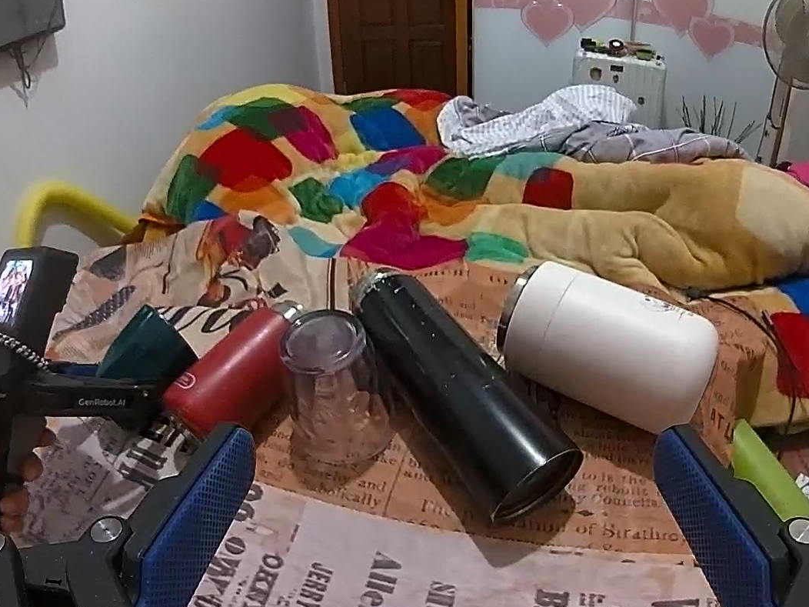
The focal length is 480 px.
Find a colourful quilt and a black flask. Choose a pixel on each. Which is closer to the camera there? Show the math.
Colourful quilt: pixel (465, 196), depth ~ 79.1 cm
Black flask: pixel (465, 388), depth ~ 27.0 cm
Comparison: 27.0 < 79.1
Answer: black flask
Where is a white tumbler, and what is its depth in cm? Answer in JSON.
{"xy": [607, 354], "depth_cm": 27.8}
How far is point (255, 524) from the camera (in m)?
0.26
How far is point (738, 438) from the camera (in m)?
0.42
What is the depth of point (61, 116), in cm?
101.9
